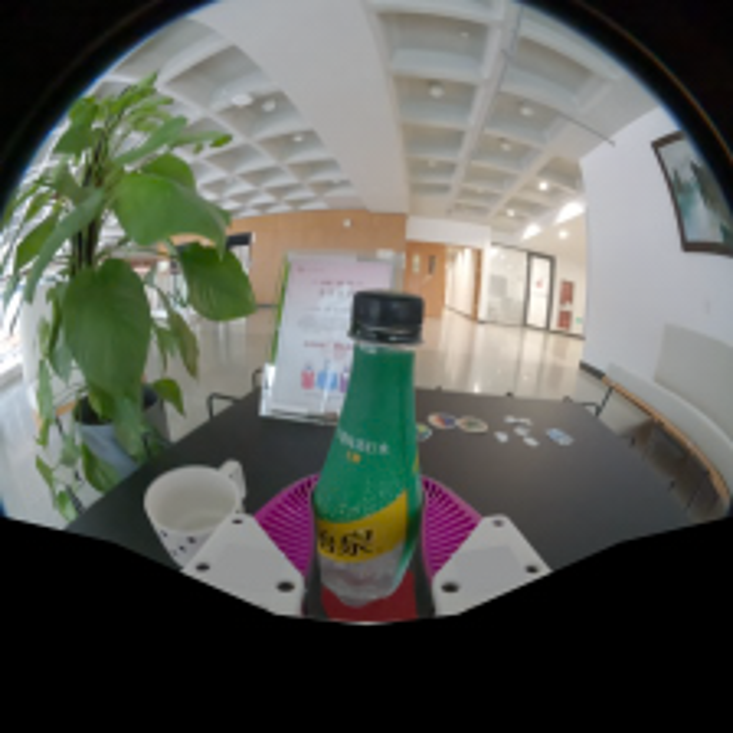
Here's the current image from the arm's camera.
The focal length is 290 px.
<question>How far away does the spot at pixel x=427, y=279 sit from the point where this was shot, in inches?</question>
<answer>roughly 291.1 inches</answer>
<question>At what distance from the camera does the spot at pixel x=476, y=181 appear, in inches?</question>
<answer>roughly 177.6 inches</answer>
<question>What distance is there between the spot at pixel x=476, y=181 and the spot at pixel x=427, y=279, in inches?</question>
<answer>roughly 127.0 inches</answer>
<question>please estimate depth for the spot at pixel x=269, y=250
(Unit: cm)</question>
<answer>roughly 743.7 centimeters</answer>
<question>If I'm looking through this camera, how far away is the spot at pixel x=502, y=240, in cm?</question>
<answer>roughly 671.2 centimeters</answer>
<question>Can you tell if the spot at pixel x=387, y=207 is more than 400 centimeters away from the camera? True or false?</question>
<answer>true</answer>
